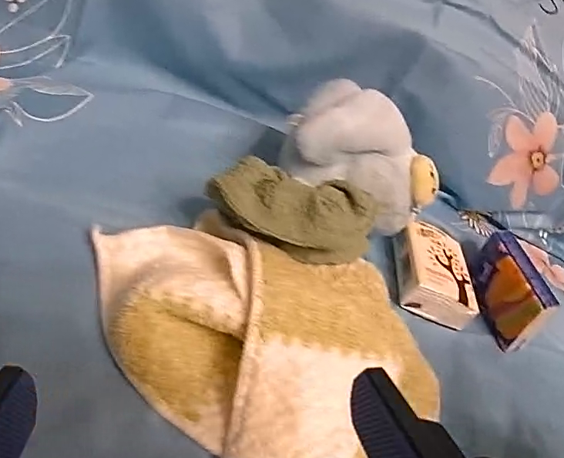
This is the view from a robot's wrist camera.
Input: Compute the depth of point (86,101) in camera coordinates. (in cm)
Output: approximately 31.4 cm
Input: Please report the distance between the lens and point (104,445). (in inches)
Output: approximately 6.3 in
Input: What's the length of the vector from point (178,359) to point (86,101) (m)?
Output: approximately 0.215 m
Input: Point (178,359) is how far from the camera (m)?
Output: approximately 0.193 m
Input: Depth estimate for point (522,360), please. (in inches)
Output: approximately 12.4 in
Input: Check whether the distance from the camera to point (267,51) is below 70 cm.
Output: yes
